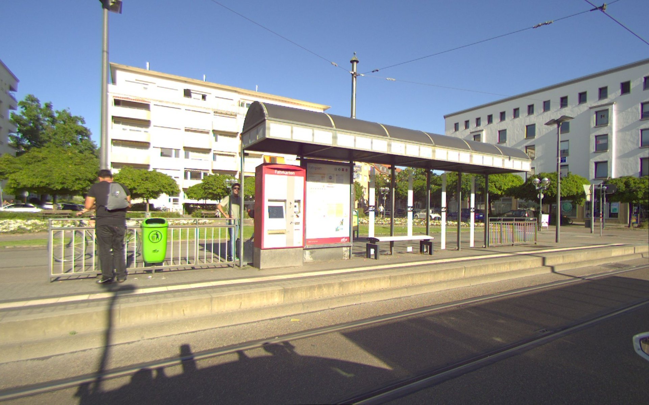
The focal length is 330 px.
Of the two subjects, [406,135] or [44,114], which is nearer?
[406,135]

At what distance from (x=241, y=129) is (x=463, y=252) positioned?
6122 millimetres

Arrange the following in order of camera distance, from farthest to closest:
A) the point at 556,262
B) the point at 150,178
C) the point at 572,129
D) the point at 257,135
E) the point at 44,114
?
the point at 44,114 > the point at 572,129 > the point at 150,178 > the point at 556,262 > the point at 257,135

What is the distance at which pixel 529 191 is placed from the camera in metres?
37.6

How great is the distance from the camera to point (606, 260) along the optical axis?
966cm

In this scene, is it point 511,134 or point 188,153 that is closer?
point 188,153

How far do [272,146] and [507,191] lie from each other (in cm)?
4195

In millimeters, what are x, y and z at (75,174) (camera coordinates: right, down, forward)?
(-20233, -2345, 26803)

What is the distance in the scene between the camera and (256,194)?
653 cm

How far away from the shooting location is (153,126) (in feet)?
147

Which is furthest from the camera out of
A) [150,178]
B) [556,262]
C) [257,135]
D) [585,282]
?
[150,178]

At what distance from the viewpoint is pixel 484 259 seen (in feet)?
24.2

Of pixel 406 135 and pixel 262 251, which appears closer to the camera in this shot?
pixel 262 251

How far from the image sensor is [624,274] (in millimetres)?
7685

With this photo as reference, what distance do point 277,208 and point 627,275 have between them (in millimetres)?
8067

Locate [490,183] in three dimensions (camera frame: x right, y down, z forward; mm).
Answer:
(19627, -2516, 39930)

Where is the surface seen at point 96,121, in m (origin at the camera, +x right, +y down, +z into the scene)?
(-3.83, -1.33, 5.53)

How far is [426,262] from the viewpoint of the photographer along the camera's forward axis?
22.2 feet

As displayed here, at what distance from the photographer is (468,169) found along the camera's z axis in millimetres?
10122

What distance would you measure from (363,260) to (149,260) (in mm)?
4108

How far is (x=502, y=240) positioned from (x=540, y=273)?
5380 millimetres

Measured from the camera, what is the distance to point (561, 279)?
7.13 metres

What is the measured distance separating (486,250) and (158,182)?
1159 inches
